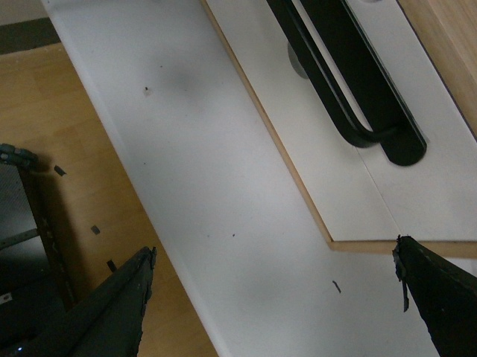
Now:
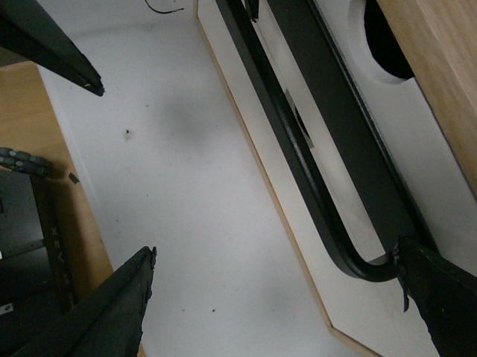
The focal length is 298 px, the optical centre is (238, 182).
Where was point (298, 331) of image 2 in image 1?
[304, 248]
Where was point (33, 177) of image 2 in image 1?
[20, 169]
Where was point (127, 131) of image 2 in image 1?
[146, 88]
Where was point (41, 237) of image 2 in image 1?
[34, 227]
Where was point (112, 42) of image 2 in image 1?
[125, 12]
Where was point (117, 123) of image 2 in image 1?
[136, 82]
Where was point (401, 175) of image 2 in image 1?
[384, 67]
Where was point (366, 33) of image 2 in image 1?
out of view
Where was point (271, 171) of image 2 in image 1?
[273, 115]
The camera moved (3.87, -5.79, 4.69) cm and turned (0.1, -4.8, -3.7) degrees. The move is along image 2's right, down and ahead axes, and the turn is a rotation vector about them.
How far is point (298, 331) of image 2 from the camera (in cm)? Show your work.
In image 1: (304, 248)
Lens distortion: small
Without the rotation = (304, 248) rotated by (-0.1, 4.8, 3.7) degrees = (326, 255)
Disparity in y = 255 - 331 = -76 px
Pixels from centre = 255 - 182 = 73 px
Depth = (focal length * move down - pixels from centre * move ahead) / disparity = (298 * (-5.79) - 73 * 4.69) / (-76) = (-1725.42 - 342.37) / (-76) = -2067.79 / (-76) = 27.2 cm
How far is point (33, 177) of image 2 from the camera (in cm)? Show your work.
In image 1: (20, 169)
Lens distortion: small
Without the rotation = (20, 169) rotated by (-0.1, 4.8, 3.7) degrees = (57, 158)
Disparity in x = 57 - 33 = 24 px
Pixels from centre = 57 - 238 = -181 px
Depth = (focal length * move right - pixels from centre * move ahead) / disparity = (298 * 3.87 - (-181) * 4.69) / 24 = (1153.26 - (-848.89)) / 24 = 2002.15 / 24 = 83.4 cm
